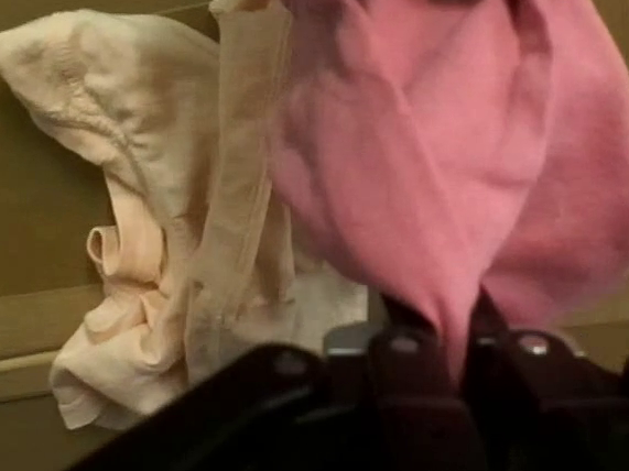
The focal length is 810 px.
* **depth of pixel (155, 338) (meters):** 0.402
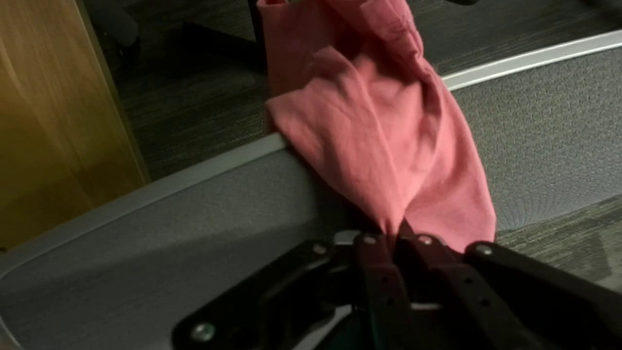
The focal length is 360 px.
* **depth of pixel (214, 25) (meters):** 1.216
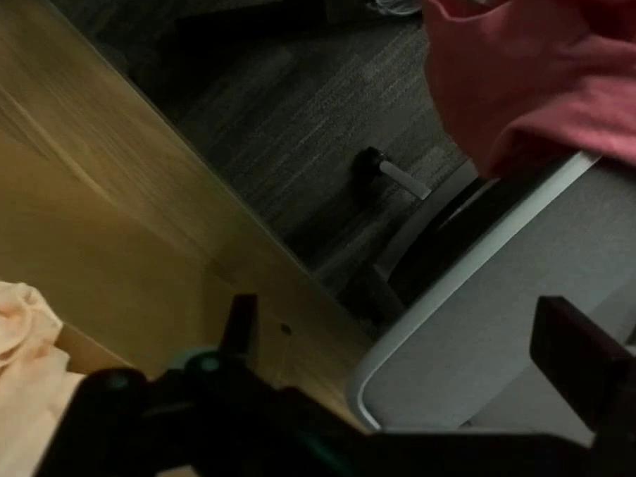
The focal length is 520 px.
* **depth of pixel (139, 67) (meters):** 1.279
